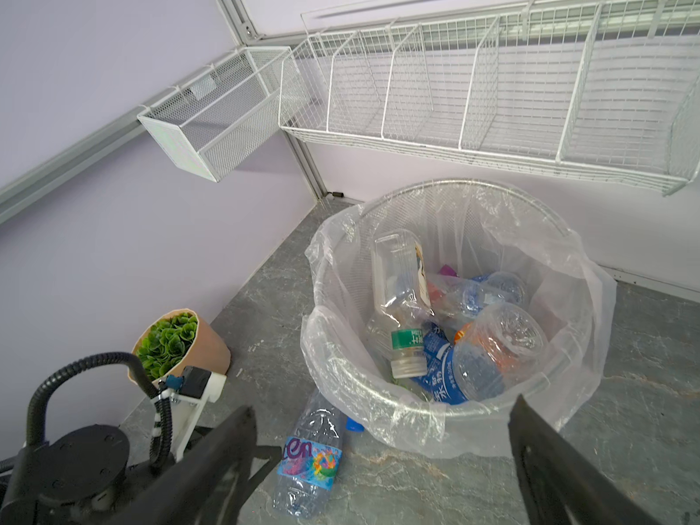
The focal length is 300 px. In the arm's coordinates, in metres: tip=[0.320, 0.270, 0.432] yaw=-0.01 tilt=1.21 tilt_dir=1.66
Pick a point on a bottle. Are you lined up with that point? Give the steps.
Bottle: at (308, 465)
Going straight down, the gripper lands at: (455, 510)
Gap right in the image: about -0.198 m
Gap up in the image: about 0.048 m
Image right, in the arm's axes = (cos(yaw), sin(yaw)) = (cos(-0.01), sin(-0.01)) = (1.000, -0.010)
Image up, in the arm's axes = (-sin(yaw), cos(yaw)) = (0.010, 1.000)
Move = gap right * image right + gap up * image up = -0.198 * (1.000, -0.010) + 0.048 * (0.010, 1.000) = (-0.198, 0.050) m
Target = tip + move = (0.320, 0.270) + (-0.198, 0.050) = (0.122, 0.320) m
Length of the move = sqrt((-0.198)^2 + 0.050^2) = 0.204 m
Lined up (within 0.02 m)? 0.204 >= 0.02, so no
